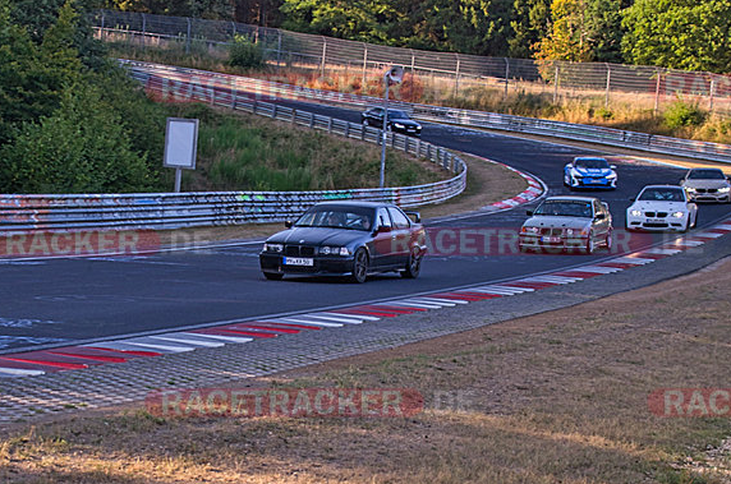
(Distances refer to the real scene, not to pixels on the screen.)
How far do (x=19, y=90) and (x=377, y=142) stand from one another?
69.4 feet

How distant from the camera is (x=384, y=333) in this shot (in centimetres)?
1369

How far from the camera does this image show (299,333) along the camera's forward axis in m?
13.3

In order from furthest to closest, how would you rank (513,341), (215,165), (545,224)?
(215,165), (545,224), (513,341)

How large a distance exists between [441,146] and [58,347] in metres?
56.2

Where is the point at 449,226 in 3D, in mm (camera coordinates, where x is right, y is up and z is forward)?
(2818, 514, 36298)

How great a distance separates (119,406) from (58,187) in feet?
94.2

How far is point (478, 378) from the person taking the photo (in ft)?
34.4

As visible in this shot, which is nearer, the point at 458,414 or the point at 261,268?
the point at 458,414

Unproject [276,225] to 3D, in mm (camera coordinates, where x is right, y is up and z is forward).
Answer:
(-2881, 539, 34551)

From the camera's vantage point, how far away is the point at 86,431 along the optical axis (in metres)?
7.33

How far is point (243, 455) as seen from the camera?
7103mm

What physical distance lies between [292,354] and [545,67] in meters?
71.4

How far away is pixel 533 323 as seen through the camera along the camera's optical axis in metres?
15.4

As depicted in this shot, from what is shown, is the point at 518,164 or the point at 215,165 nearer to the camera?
the point at 215,165

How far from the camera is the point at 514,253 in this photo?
93.8 feet

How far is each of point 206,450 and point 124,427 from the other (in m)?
0.77

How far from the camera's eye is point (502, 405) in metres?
9.30

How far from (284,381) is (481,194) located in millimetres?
39876

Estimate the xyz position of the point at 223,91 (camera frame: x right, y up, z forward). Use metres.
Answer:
(-9.50, 10.04, 71.04)

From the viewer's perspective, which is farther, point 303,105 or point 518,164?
point 303,105

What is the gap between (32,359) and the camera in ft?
33.5

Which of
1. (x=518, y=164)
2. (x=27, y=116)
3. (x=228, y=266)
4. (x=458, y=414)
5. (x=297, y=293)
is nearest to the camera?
(x=458, y=414)
